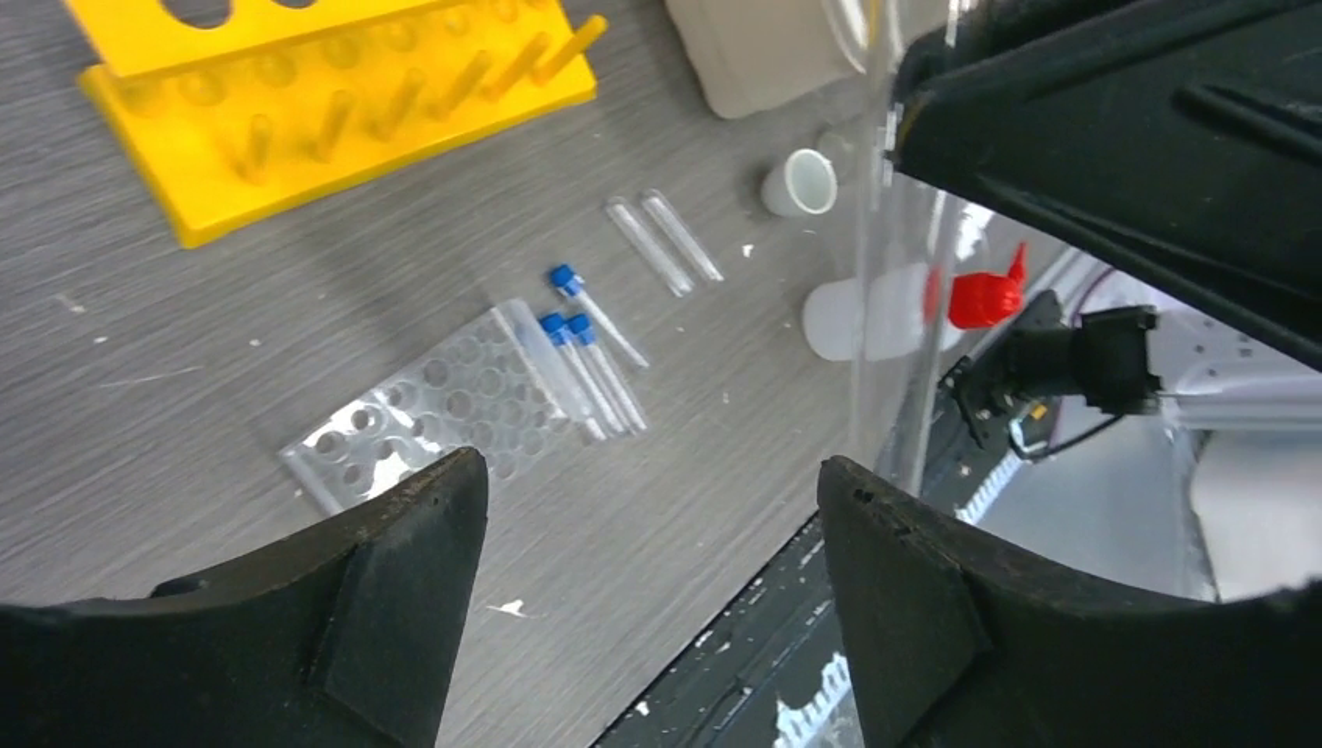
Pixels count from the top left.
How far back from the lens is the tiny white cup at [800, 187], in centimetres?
47.0 centimetres
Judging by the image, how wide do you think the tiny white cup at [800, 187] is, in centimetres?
5.2 centimetres
